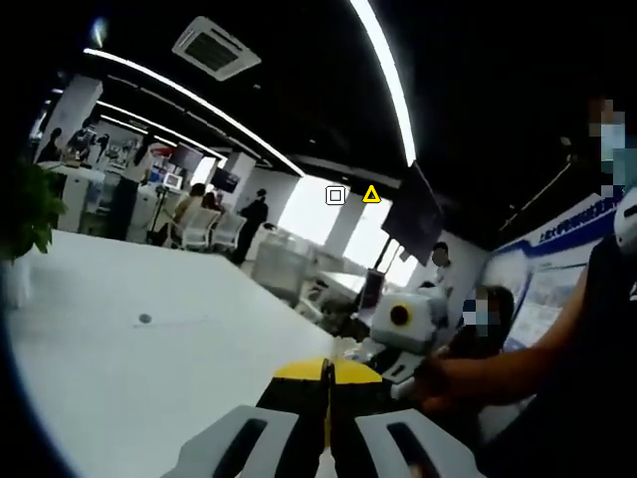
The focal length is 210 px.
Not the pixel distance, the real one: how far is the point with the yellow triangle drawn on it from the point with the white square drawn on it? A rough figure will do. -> 3 feet or so.
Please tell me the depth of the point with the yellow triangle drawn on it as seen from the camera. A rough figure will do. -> Approximately 16 feet.
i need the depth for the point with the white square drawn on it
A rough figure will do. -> The point with the white square drawn on it sits about 17 feet away.
